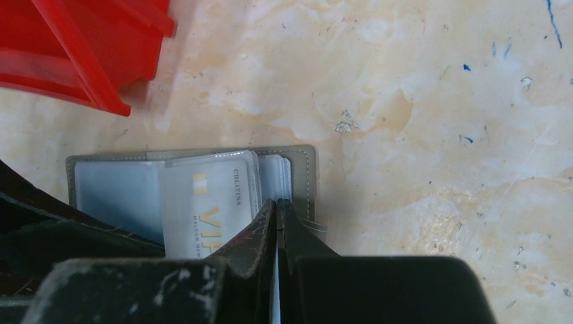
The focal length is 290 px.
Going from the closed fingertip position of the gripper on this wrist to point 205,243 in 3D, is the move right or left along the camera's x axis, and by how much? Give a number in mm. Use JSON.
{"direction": "left", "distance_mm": 39}

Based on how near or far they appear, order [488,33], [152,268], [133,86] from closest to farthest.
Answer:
[152,268], [488,33], [133,86]

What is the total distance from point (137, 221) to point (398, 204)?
0.488 ft

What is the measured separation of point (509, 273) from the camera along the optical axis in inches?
5.18

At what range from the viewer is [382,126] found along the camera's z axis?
0.481ft

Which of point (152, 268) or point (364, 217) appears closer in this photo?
point (152, 268)

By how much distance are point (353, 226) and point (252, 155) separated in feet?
0.207

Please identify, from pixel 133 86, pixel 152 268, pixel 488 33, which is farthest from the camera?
pixel 133 86

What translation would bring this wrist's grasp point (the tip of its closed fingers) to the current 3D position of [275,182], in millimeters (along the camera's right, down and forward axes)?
(-2, -11, 4)

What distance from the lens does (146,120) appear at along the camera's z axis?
0.595ft

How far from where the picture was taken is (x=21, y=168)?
0.679ft

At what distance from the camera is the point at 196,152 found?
0.172 m

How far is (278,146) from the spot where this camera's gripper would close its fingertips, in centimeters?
3.2

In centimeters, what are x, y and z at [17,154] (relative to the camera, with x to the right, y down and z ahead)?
(-19.4, -0.7, 20.8)

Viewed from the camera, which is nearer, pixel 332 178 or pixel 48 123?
pixel 332 178

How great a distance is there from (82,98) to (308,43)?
122mm

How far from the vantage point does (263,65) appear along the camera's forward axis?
0.163 meters

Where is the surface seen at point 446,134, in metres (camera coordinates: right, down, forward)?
(0.077, -0.014, 0.139)

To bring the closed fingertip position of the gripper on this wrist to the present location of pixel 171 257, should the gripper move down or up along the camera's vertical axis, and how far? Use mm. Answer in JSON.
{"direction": "down", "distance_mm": 31}

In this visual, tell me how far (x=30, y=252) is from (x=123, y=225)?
0.147 feet

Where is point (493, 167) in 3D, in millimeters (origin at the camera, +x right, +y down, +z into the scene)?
(96, 1, 134)

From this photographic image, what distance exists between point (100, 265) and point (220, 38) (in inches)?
6.37

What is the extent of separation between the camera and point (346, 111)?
0.495ft

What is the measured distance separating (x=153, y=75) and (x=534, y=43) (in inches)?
7.85

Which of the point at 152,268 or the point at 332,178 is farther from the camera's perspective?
the point at 332,178

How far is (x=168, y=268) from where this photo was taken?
3.3cm

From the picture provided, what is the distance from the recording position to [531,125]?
131 millimetres
